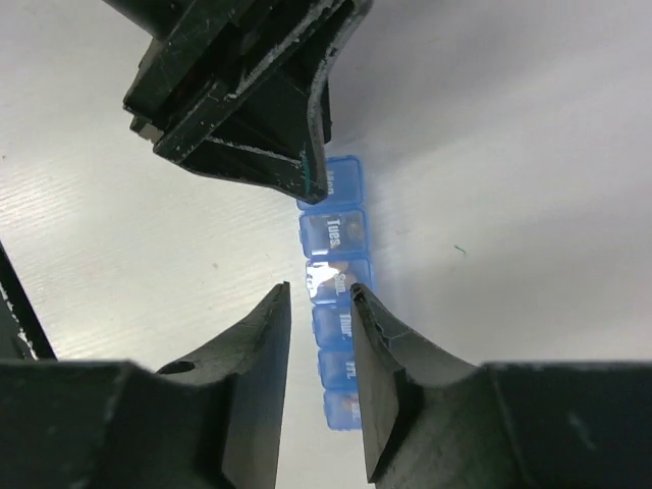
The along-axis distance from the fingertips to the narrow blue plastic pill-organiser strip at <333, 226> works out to 7 centimetres.
